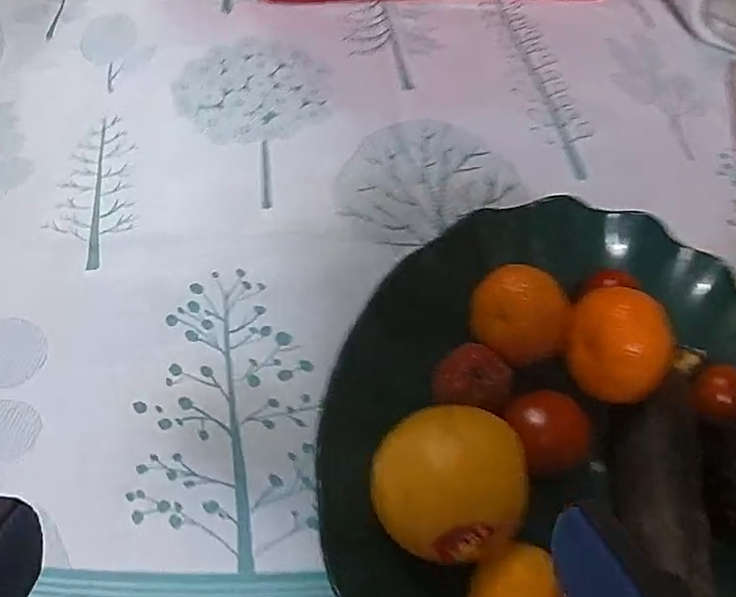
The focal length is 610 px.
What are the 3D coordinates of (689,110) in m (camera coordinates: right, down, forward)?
(0.223, -0.129, 0.364)

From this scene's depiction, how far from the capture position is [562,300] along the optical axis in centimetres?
23.5

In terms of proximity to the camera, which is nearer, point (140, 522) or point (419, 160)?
point (140, 522)

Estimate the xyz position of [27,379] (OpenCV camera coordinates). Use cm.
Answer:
(-14.4, 3.4, 22.9)

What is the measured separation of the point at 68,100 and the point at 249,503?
0.796ft

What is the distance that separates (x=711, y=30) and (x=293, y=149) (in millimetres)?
357

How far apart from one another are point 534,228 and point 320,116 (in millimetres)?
127

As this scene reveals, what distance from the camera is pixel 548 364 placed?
253mm

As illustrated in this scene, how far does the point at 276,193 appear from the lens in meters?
0.29

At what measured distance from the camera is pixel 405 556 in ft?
0.68

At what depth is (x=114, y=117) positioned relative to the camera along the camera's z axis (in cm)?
30.0

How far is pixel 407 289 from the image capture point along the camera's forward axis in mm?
243

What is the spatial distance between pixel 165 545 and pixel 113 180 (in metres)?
0.18

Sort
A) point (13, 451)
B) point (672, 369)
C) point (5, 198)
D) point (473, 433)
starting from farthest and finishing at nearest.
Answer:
point (5, 198)
point (672, 369)
point (13, 451)
point (473, 433)

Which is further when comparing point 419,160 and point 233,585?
point 419,160

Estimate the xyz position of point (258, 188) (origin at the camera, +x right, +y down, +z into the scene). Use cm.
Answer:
(-5.2, -5.3, 28.8)

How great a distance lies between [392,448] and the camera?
19.7 centimetres

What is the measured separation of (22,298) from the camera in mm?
246

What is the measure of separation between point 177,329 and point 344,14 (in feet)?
0.76

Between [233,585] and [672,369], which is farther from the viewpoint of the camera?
[672,369]

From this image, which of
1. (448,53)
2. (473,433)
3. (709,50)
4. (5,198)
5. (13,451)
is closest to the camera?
(473,433)

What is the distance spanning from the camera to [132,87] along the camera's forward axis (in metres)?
0.31

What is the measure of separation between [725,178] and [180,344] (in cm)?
33.7
